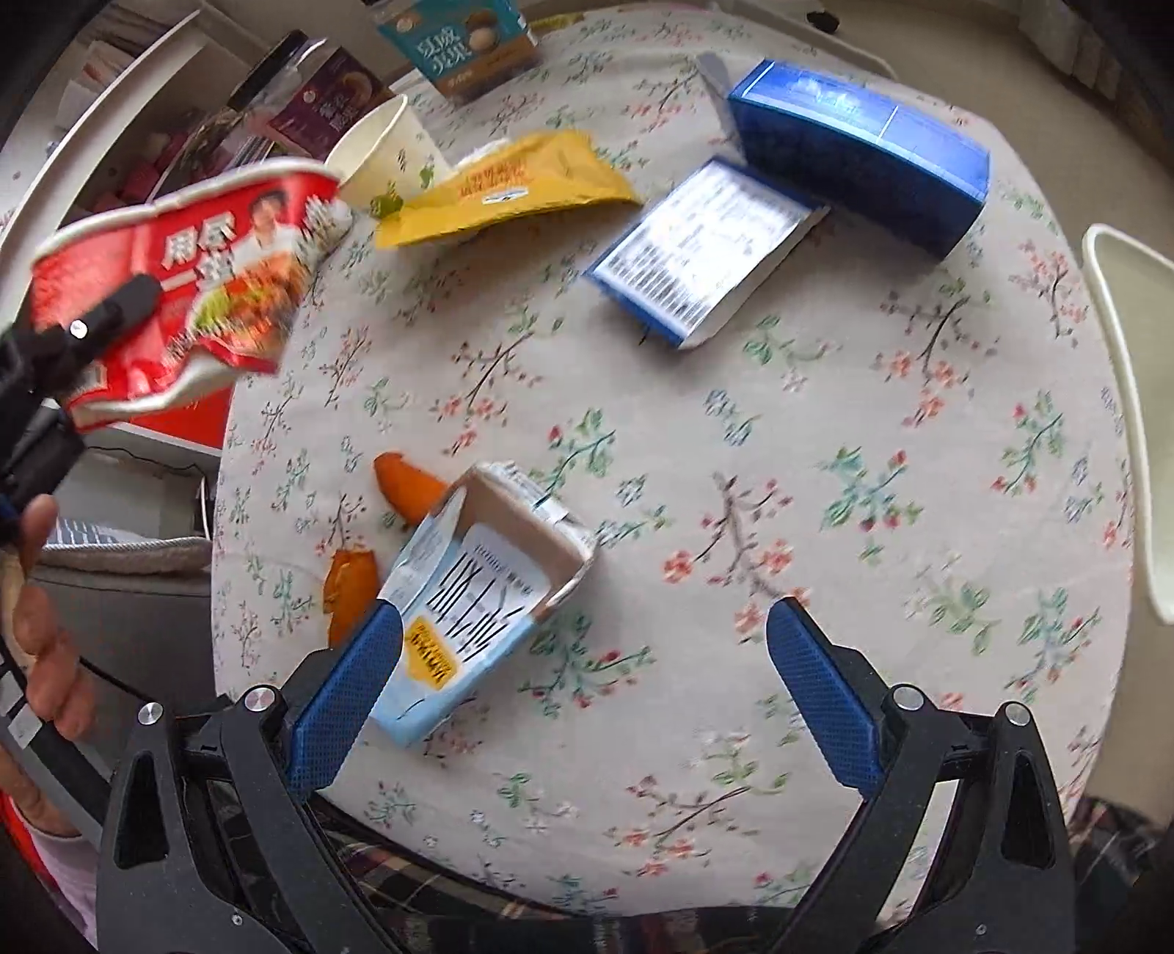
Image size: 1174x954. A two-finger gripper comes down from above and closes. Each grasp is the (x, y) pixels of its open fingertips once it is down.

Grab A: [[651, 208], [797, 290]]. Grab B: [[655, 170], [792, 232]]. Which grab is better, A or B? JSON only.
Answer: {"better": "A", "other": "finger_hits_object"}

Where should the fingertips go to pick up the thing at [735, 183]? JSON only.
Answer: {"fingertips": [[598, 247], [751, 351]]}

